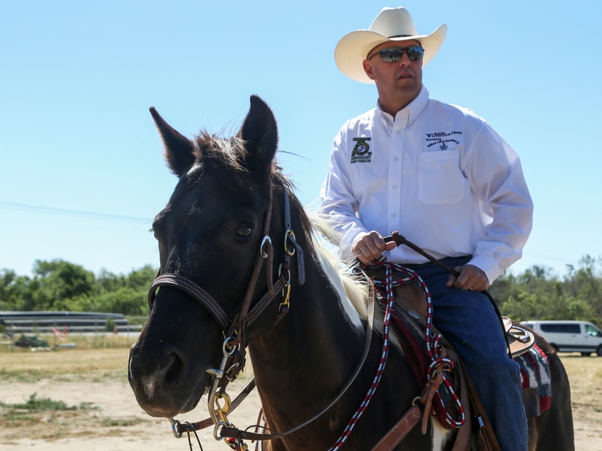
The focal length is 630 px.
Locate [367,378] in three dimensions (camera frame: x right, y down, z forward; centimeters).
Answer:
(28, 66, 271)

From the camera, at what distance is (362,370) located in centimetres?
273

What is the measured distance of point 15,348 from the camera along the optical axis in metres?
29.0

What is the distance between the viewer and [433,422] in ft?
9.03

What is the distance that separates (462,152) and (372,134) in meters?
0.54

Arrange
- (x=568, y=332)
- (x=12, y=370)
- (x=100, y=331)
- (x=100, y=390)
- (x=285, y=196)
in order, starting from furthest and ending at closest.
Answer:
(x=100, y=331)
(x=568, y=332)
(x=12, y=370)
(x=100, y=390)
(x=285, y=196)

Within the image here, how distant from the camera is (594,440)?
9.16 m

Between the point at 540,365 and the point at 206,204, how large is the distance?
2.74 m

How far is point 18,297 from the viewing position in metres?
71.2

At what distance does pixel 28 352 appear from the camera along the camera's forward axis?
91.1 ft

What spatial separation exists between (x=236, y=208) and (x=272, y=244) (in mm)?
230

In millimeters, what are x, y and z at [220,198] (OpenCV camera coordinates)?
(-290, -99, 2285)

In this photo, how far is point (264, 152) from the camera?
245 cm

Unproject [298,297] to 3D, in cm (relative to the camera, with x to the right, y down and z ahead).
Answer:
(-1, 29, 254)

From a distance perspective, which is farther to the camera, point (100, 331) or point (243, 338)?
point (100, 331)

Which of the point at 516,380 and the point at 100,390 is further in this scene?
the point at 100,390

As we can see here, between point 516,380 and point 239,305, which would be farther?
point 516,380

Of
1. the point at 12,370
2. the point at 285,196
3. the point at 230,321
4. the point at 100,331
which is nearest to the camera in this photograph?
the point at 230,321

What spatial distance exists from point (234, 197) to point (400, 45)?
193 centimetres

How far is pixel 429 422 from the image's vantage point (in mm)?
2732

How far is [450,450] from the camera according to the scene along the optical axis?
2.85 m

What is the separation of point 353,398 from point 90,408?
10399mm

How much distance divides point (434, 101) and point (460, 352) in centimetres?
150
